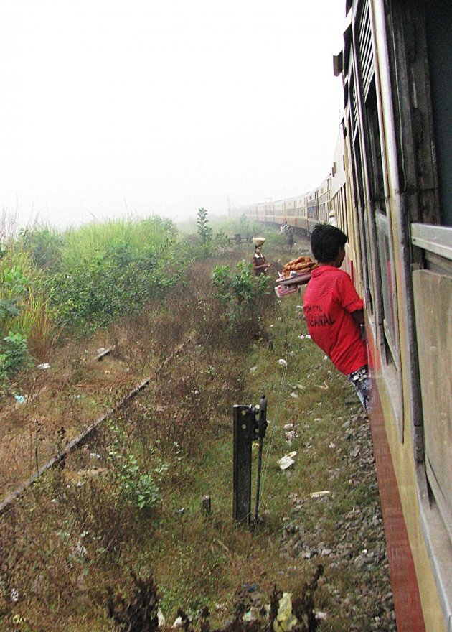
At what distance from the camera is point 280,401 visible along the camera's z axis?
7.46 meters

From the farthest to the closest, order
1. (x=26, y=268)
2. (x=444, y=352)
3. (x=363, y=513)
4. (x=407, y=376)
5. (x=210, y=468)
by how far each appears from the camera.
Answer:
(x=26, y=268) → (x=210, y=468) → (x=363, y=513) → (x=407, y=376) → (x=444, y=352)

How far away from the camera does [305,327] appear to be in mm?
10664

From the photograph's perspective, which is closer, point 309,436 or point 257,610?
point 257,610

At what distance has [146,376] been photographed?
870cm

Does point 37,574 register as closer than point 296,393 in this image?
Yes

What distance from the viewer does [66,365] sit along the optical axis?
9031 mm

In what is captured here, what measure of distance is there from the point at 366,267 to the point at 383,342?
129 centimetres

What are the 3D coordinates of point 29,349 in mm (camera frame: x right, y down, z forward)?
(-2741, 464, 9656)

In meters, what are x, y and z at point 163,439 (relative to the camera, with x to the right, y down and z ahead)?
(-0.55, 1.09, 6.09)

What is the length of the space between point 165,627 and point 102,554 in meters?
0.78

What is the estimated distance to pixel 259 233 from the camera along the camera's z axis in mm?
31703

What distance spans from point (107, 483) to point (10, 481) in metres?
0.83

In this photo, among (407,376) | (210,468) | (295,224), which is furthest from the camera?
(295,224)

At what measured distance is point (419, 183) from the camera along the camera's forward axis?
148 centimetres

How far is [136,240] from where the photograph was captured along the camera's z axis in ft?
63.4

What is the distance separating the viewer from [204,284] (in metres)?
14.6

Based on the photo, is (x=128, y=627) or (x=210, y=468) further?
(x=210, y=468)

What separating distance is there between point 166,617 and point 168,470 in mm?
1845

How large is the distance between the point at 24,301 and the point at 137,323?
5.89 feet

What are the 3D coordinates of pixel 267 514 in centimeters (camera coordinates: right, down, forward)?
(30, 143, 500)

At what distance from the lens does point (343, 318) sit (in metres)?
4.01

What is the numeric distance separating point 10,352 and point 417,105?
7686 mm
